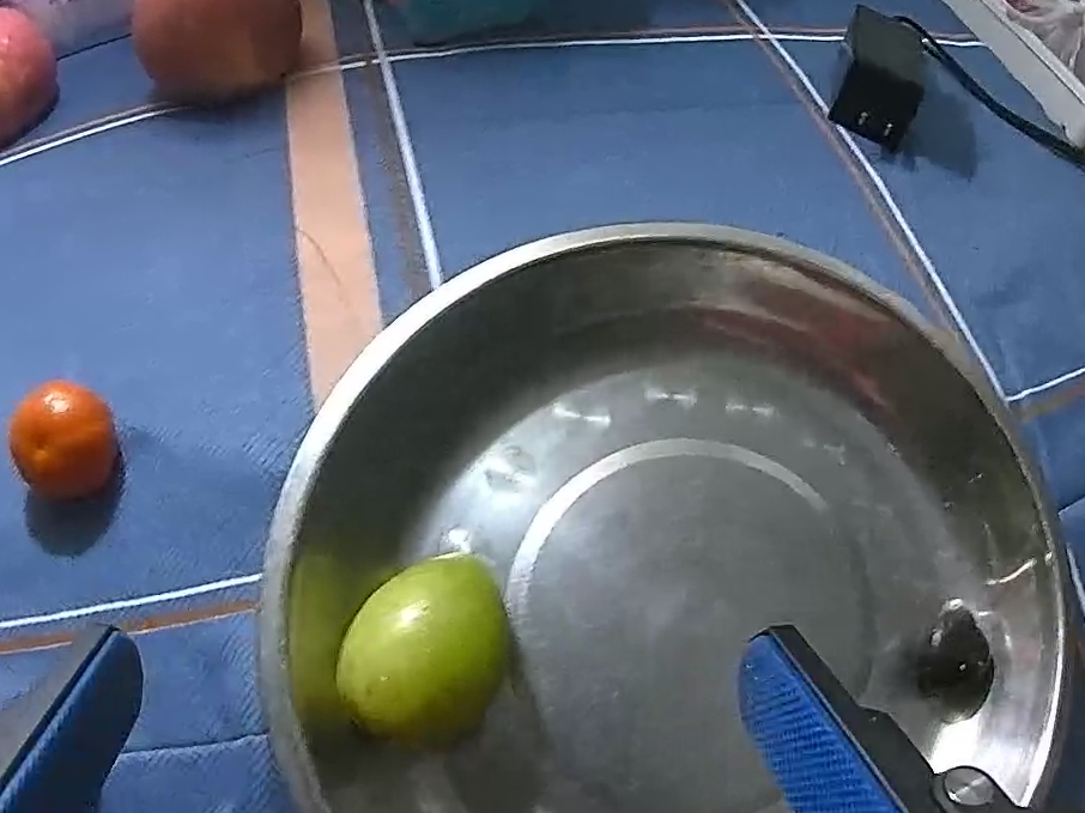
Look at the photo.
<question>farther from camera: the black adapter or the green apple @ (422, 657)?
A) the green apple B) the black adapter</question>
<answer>B</answer>
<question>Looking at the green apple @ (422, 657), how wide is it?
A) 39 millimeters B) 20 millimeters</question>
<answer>A</answer>
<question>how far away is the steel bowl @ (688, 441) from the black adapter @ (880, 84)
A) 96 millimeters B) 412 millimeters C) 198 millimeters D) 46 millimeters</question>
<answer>C</answer>
